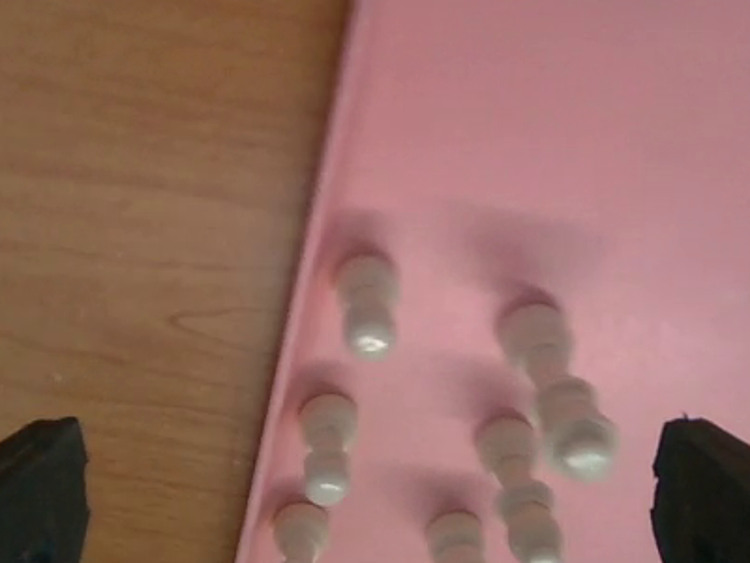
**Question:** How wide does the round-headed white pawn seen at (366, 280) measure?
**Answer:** 1.2 centimeters

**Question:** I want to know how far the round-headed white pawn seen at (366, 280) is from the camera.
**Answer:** 17.1 centimeters

